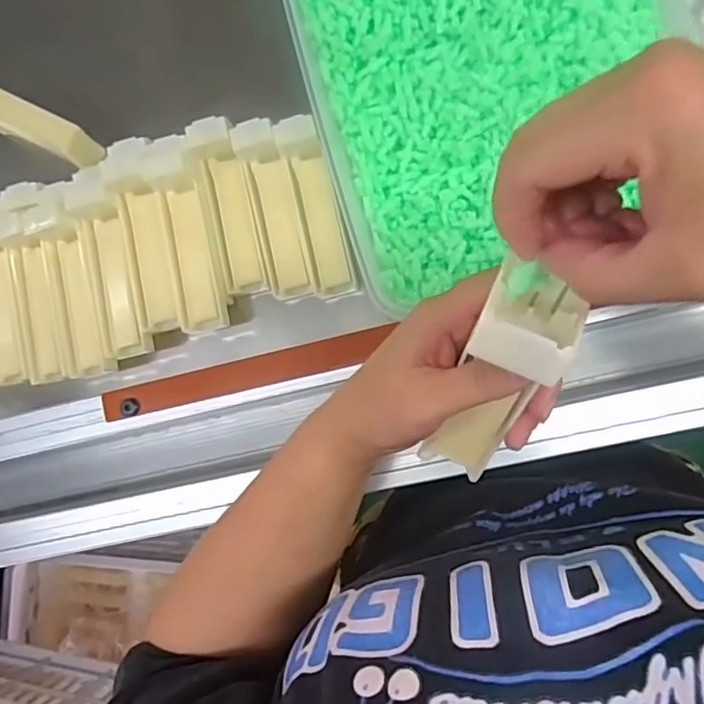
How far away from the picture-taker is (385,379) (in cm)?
27.7

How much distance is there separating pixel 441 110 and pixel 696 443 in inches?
36.78

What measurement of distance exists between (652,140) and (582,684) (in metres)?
0.180

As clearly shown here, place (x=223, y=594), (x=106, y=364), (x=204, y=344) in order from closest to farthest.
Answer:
(x=223, y=594) → (x=106, y=364) → (x=204, y=344)

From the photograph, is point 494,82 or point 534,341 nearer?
point 534,341

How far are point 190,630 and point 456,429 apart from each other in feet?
0.568

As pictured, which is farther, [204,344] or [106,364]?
[204,344]

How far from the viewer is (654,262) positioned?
0.567ft

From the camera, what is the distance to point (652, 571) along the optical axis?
236mm

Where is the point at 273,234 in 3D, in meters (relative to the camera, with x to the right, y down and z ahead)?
(-0.066, -0.099, 0.515)

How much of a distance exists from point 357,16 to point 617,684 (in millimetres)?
440

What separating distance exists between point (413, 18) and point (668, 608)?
41.7cm

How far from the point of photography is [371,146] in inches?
18.83

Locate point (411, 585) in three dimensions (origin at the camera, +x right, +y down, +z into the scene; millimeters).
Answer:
(26, 102, 267)

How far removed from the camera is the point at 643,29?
1.327 ft

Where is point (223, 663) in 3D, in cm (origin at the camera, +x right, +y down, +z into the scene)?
(-6.1, 14.7, 28.9)

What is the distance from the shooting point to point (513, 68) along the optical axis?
435 mm

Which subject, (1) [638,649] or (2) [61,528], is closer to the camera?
(1) [638,649]

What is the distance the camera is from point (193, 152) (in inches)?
19.68

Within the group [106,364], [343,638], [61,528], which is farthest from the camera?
[61,528]

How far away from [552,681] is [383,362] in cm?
14.0

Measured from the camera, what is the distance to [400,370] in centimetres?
27.2

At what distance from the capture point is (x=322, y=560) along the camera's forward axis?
1.084 ft
